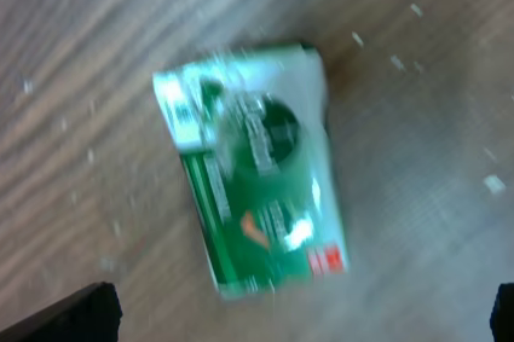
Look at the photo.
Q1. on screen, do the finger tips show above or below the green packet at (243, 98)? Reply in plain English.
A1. The finger tips appear below the green packet at (243, 98) in the photo.

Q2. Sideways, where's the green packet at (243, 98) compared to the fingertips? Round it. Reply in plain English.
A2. The left/right gap between the gripper fingers and the green packet at (243, 98) measures 2 centimeters to the left.

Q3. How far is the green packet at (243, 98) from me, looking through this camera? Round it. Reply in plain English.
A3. From where the picture was taken, the green packet at (243, 98) is about 13 centimeters away.

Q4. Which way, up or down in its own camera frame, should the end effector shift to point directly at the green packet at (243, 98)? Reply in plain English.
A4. To face the green packet at (243, 98) head-on, the arm should shift in its camera frame up.

